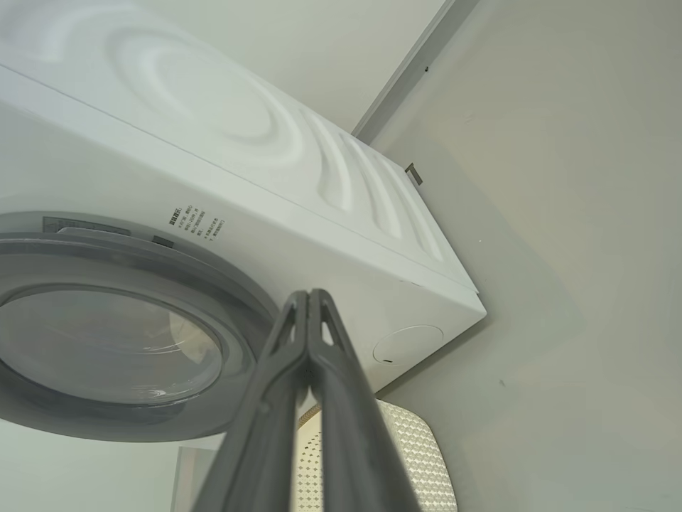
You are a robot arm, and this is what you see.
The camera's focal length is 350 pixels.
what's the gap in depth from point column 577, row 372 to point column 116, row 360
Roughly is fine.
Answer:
8 cm.
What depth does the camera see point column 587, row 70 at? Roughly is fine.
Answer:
59 cm or so.
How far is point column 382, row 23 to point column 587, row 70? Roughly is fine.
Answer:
43 cm or so.
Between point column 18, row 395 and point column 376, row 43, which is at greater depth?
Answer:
Point column 376, row 43, by depth.
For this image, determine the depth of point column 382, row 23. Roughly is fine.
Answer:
Estimated at 79 cm.
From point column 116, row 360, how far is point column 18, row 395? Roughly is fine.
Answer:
That's roughly 13 cm.
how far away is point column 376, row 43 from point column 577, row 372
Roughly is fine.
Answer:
Looks like 77 cm.
